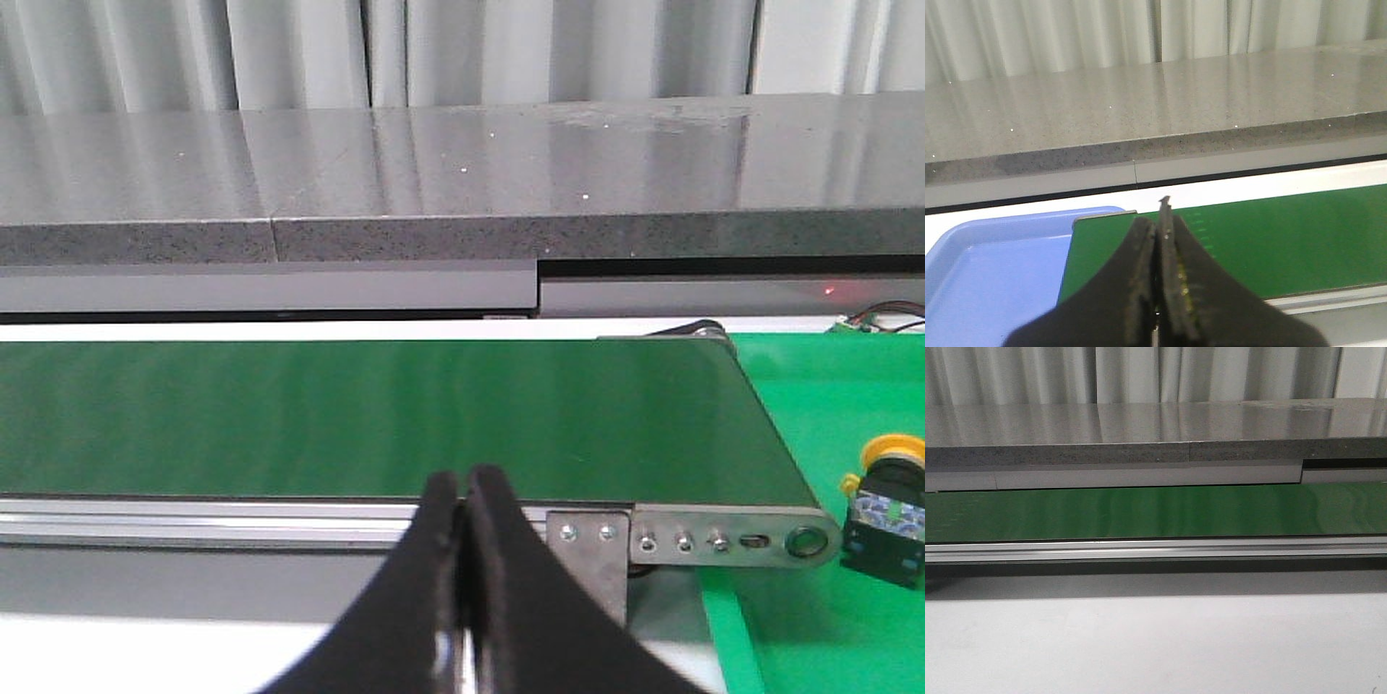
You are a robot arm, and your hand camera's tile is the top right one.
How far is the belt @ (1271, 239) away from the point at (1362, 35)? Close to 107.9 centimeters.
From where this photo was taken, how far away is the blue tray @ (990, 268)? Estimated at 46.3 centimeters.
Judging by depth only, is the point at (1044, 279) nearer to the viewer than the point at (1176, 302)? no
